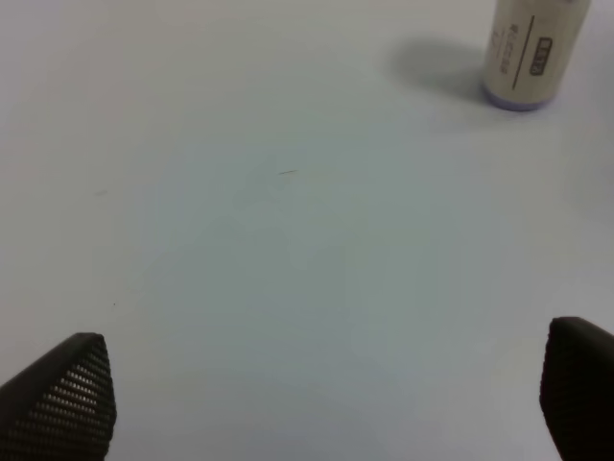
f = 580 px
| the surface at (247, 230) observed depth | 43.2 cm |
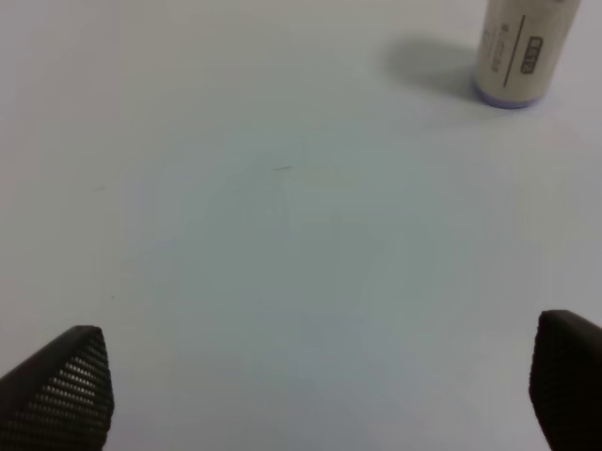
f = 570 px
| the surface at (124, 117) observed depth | 49.9 cm |
